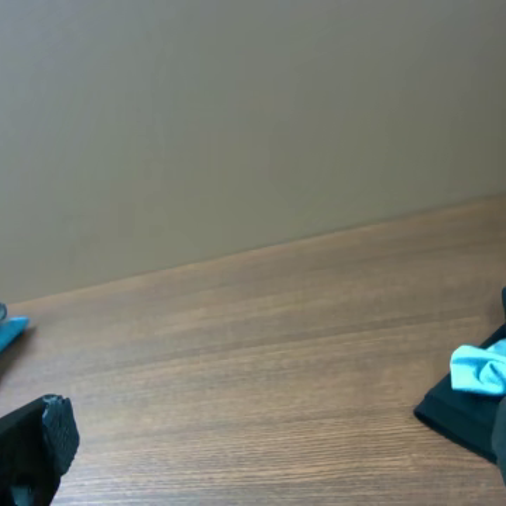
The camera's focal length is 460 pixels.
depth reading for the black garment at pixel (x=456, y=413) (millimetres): 294
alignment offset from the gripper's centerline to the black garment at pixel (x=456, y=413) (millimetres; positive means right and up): [110, -147]
